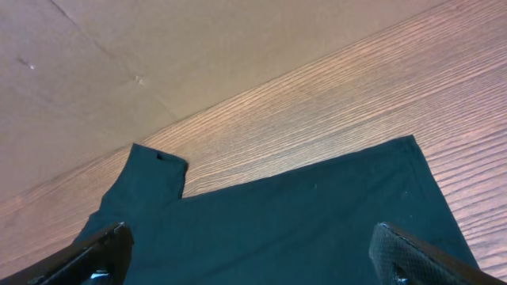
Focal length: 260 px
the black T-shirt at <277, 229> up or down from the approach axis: down
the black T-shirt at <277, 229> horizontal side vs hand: right
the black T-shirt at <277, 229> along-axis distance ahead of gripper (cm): 20.8
